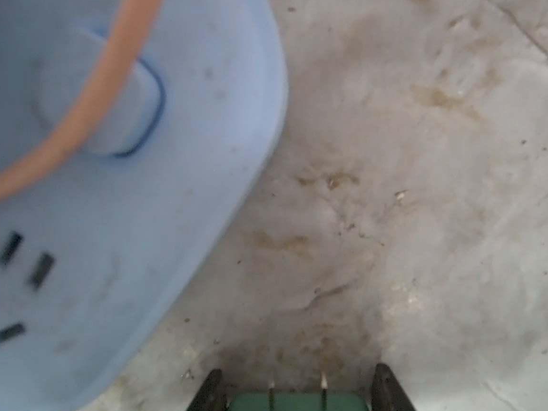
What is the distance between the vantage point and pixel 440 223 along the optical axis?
0.273 ft

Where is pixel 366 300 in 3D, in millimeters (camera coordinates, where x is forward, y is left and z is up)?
(89, -26, -25)

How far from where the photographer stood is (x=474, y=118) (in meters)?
0.077

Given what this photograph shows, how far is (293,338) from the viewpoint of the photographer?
9.2cm

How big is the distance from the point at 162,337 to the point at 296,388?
4.2 centimetres

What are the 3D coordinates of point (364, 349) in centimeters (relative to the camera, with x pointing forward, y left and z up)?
(9.2, -2.7, -3.9)

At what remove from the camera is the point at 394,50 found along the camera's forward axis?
75 millimetres

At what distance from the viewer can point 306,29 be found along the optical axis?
74 mm

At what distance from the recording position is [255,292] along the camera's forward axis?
0.294ft

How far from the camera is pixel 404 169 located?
8.1cm

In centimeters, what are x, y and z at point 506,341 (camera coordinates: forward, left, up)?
(8.9, -6.8, -3.7)

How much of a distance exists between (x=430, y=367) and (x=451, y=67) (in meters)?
0.078

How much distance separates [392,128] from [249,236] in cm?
4.5

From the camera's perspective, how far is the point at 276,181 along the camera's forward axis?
83 millimetres

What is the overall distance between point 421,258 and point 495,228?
0.069ft

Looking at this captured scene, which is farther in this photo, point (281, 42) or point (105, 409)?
point (105, 409)

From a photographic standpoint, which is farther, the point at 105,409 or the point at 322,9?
the point at 105,409

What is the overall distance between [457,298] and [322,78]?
2.65 inches

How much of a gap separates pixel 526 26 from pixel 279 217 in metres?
0.074

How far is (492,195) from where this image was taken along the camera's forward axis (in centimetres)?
8.1
